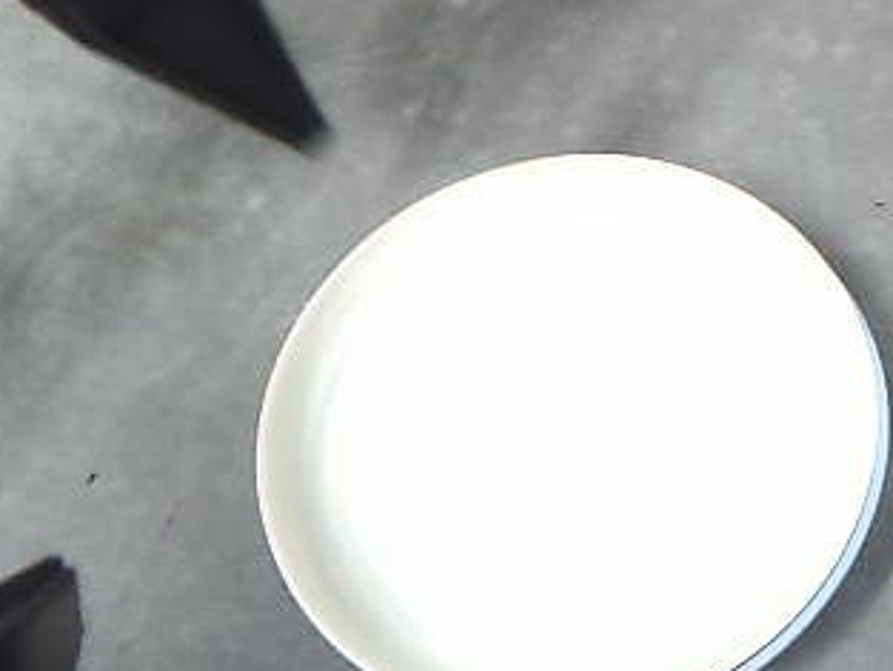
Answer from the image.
Quick one: depth of the white plate?
A: 69 cm
B: 44 cm
Answer: B
will need to grip the white plate, how wide is it
A: 20 cm
B: 37 cm
Answer: A
